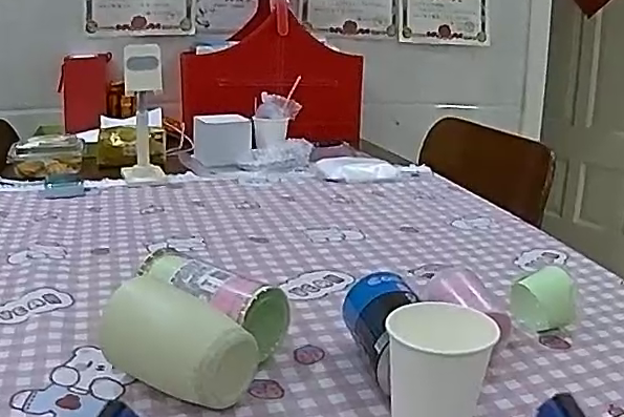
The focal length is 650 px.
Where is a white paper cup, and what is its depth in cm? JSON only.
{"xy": [436, 345], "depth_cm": 39.5}
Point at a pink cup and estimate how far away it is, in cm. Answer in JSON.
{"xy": [454, 283], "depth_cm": 56.3}
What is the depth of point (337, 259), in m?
0.766
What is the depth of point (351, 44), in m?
1.661
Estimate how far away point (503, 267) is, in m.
0.766
